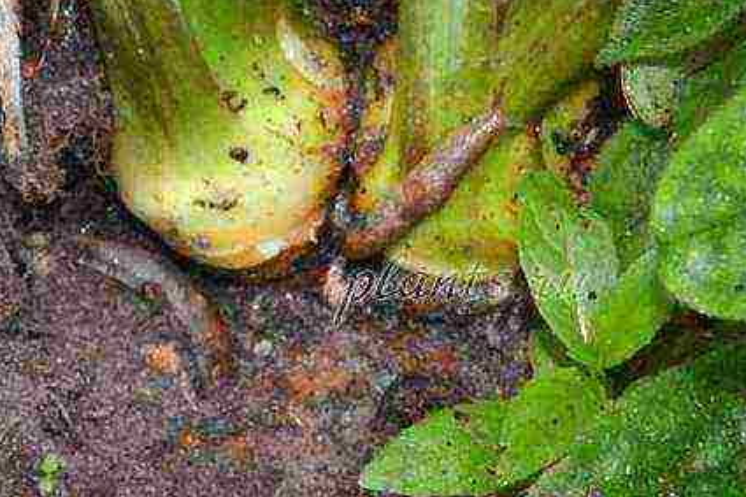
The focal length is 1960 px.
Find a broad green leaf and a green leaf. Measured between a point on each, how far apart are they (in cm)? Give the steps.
Broad green leaf: at (488, 439), depth ≈ 37.7 cm
Green leaf: at (585, 276), depth ≈ 36.8 cm
Difference in the image plane ≈ 3.7 cm
Depth difference = 37.7 - 36.8 = 0.9 cm
Straight-line distance = √(difference in the image plane² + depth difference²) = √(3.7² + 0.9²) = 3.8 cm
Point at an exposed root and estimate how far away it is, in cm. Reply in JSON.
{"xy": [423, 187], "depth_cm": 38.8}
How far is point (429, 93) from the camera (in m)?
0.386
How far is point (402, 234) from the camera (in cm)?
39.7
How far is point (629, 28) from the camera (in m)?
0.354
